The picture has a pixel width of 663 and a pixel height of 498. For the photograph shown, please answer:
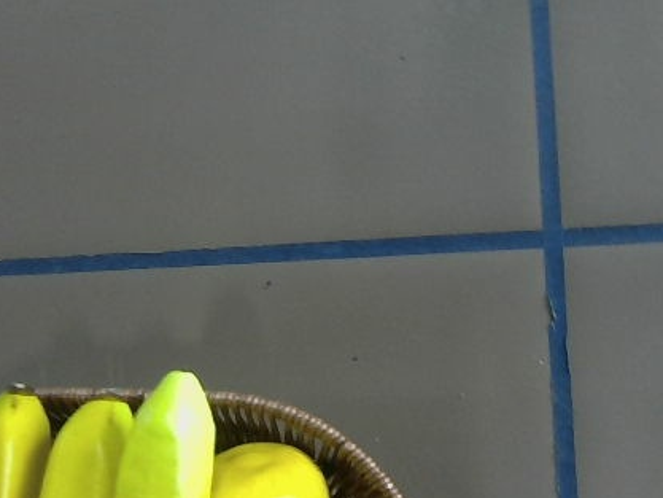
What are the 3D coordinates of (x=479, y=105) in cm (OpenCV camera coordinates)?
(8.2, -7.9, 40.1)

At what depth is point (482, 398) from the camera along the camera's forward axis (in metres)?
0.384

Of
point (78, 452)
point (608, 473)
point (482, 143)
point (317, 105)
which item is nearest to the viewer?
point (78, 452)

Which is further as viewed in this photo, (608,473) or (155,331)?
(155,331)

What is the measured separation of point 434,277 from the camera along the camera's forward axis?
1.304 feet

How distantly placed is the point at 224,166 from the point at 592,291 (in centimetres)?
21.8

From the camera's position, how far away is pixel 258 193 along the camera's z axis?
1.401ft

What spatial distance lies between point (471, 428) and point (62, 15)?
349 mm

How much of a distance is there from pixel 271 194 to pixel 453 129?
0.110 meters

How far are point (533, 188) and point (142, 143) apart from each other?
0.755 ft

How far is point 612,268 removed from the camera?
0.375m

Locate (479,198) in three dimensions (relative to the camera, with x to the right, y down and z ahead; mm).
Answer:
(81, -28, 396)

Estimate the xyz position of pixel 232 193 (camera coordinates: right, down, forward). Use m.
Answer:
(-0.056, -0.032, 0.431)

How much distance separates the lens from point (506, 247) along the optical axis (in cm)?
39.0

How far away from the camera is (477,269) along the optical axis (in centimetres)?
39.2

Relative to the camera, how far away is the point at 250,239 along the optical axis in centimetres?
42.5

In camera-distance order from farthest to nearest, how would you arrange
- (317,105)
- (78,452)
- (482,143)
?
(317,105) → (482,143) → (78,452)

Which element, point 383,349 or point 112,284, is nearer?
point 383,349

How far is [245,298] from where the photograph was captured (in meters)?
0.422

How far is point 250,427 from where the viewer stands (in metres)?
0.382

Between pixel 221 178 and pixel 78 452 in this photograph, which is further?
pixel 221 178

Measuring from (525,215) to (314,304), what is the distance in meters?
0.126

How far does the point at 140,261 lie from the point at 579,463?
269mm
